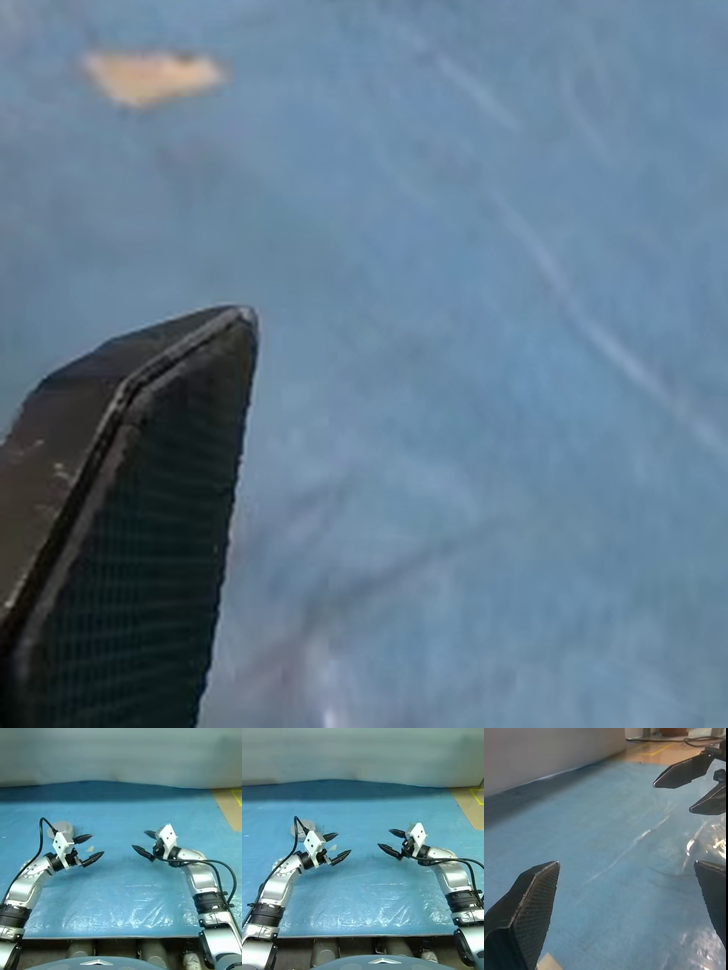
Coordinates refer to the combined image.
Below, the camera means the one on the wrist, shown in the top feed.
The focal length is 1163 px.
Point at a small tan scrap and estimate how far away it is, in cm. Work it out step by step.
Position in the image: (148, 74)
Edges: (92, 80), (224, 80)
Span in pixels = 224 - 92 = 132 px
Actual span ≈ 3.0 cm
Distance from the camera = focal length * actual span / span in pixels = 1163 * 3.0 / 132 = 26.4 cm
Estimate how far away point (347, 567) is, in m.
0.170
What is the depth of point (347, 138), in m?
0.250
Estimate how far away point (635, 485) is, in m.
0.183
